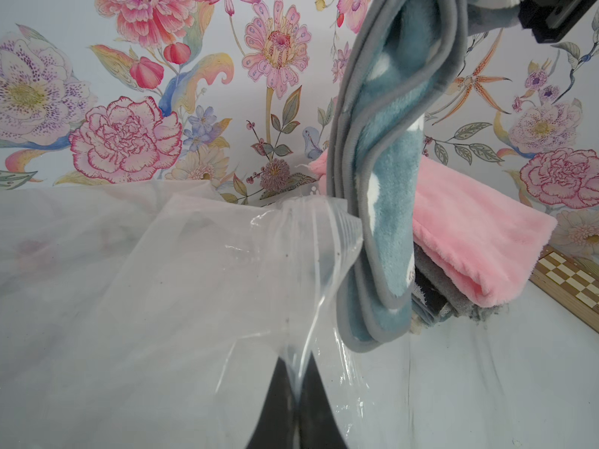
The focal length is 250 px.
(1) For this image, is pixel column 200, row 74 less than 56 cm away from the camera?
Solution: yes
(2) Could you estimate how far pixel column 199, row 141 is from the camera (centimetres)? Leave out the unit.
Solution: 46.2
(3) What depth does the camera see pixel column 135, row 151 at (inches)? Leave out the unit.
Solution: 16.0
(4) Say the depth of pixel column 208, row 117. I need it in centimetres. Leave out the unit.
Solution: 44.9
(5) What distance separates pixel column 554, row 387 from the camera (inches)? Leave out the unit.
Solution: 14.6
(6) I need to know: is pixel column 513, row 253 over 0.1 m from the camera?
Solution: yes
